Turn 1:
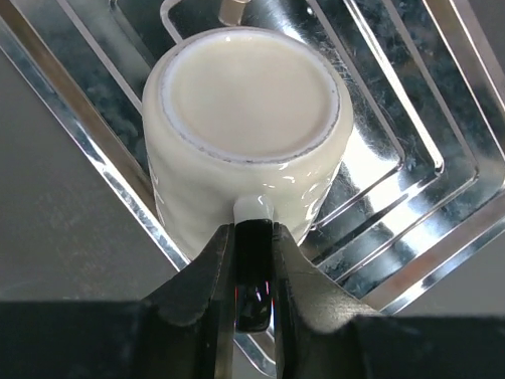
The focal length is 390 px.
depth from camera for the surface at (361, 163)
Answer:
Around 0.275 m.
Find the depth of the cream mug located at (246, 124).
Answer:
Roughly 0.135 m from the viewpoint.
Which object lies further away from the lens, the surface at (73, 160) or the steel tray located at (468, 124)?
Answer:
Farther: the steel tray located at (468, 124)
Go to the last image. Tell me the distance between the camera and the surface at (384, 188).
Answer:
About 0.281 m.
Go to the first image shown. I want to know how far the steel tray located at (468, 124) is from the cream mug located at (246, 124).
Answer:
Straight line: 0.219 m.
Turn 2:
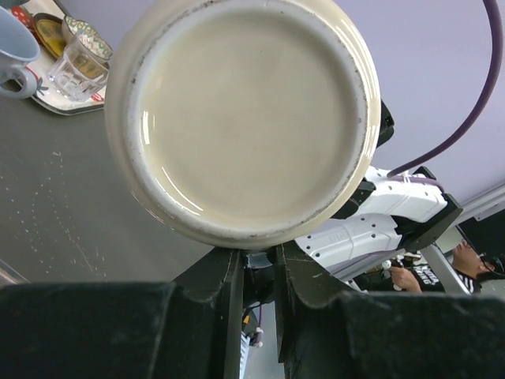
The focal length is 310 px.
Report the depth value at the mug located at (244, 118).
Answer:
Roughly 0.111 m.
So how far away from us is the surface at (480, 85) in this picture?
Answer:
It's 0.685 m away.
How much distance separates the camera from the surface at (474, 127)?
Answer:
About 0.721 m.
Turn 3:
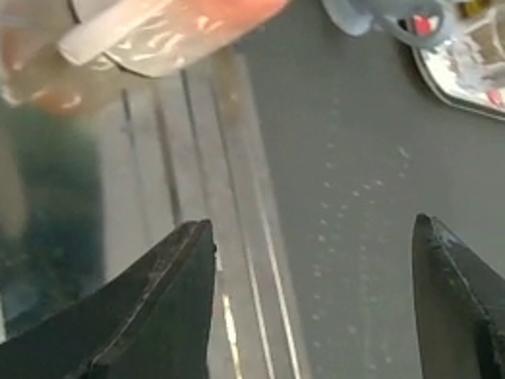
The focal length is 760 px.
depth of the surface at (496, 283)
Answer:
That's 0.108 m.
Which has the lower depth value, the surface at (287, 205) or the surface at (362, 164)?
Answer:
The surface at (287, 205) is closer to the camera.
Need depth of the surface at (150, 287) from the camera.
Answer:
Estimated at 0.109 m.
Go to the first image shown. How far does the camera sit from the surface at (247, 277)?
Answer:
0.124 m.
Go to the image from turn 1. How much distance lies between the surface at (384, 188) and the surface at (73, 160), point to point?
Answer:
About 0.211 m apart.
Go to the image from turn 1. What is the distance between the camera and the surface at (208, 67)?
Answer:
Roughly 0.145 m from the viewpoint.
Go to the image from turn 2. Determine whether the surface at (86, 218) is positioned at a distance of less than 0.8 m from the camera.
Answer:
Yes.
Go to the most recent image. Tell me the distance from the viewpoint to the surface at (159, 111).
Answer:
The surface at (159, 111) sits about 0.410 m away.
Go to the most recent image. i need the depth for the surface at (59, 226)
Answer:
The camera is 0.348 m from the surface at (59, 226).
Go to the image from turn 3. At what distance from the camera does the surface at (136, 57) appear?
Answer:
The surface at (136, 57) sits about 0.386 m away.
